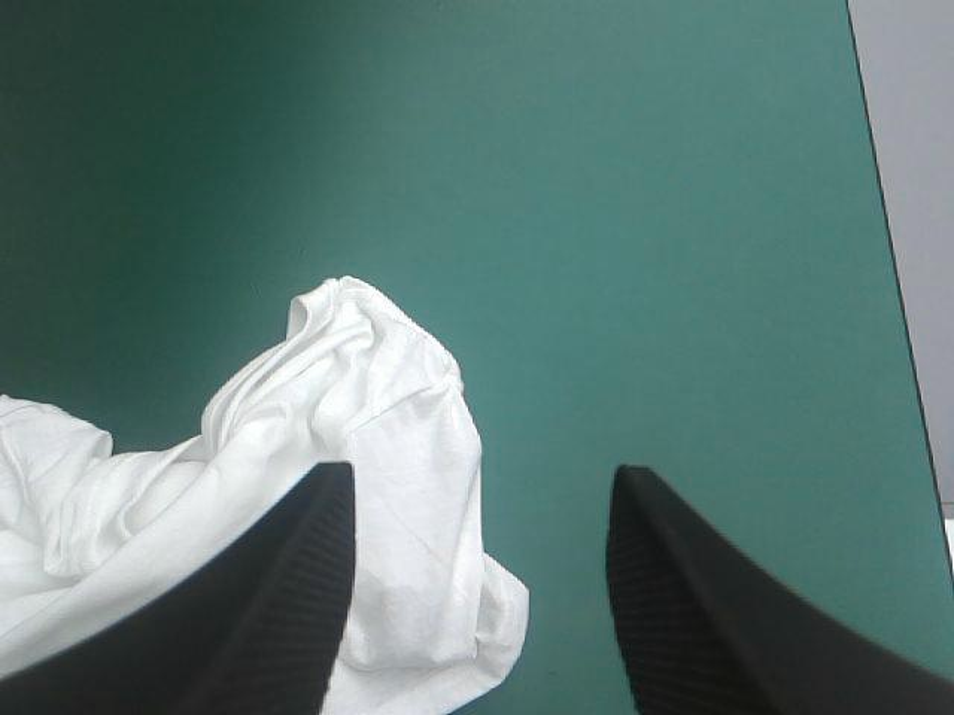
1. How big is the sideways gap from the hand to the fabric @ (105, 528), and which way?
left by 19.2 centimetres
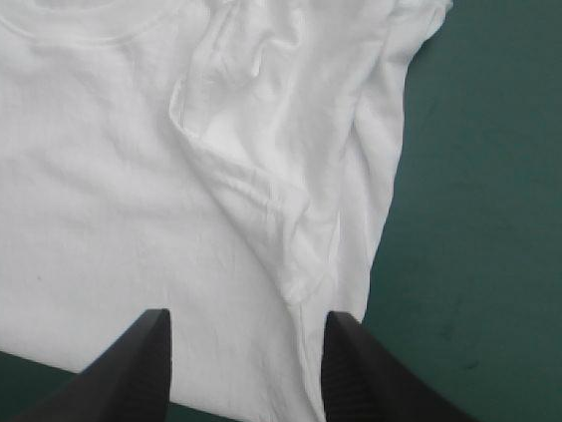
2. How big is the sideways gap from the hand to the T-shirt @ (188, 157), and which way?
left by 3.4 centimetres
